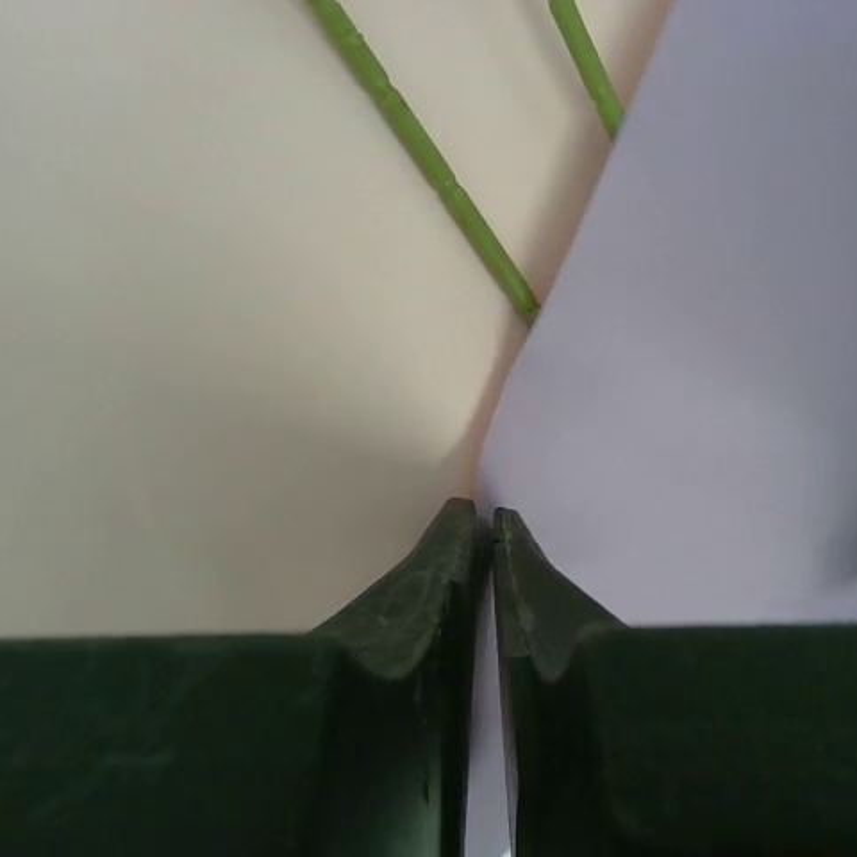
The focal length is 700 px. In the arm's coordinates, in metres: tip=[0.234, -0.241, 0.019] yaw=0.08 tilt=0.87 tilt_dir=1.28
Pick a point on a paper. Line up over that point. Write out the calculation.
Paper: pixel (788, 365)
Going straight down, the gripper lands at: (467, 510)
Error right in the image ≈ 0.083 m
Error up in the image ≈ 0.033 m
Image right, in the arm's axes = (cos(yaw), sin(yaw)) = (cos(0.08), sin(0.08)) = (0.997, 0.080)
Image up, in the arm's axes = (-sin(yaw), cos(yaw)) = (-0.080, 0.997)
Move = error right × image right + error up × image up = 0.083 × (0.997, 0.080) + 0.033 × (-0.080, 0.997) = (0.080, 0.040) m
New position = tip + move = (0.234, -0.241) + (0.080, 0.040) = (0.314, -0.201) m
Distance to move = √(0.080² + 0.040²) = 0.089 m
Lined up already (within 0.02 m)? 0.089 ≥ 0.02, so no
